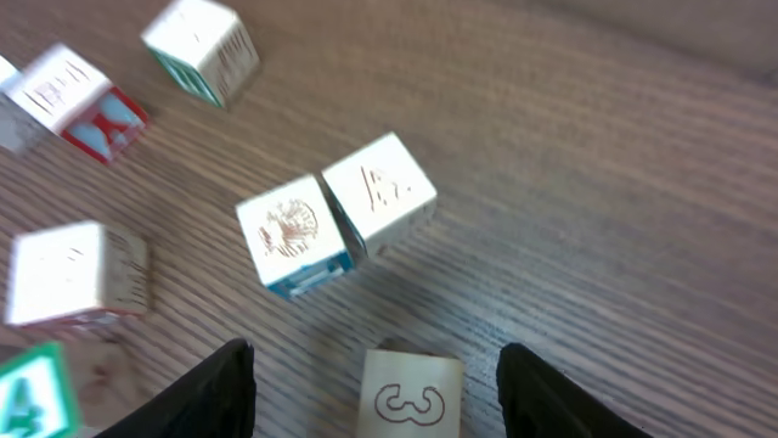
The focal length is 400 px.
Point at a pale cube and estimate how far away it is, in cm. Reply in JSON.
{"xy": [411, 382], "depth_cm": 11.7}
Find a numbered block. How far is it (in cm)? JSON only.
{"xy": [382, 189], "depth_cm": 13.8}
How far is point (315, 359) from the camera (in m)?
0.148
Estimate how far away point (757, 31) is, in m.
0.171
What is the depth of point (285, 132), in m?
0.183
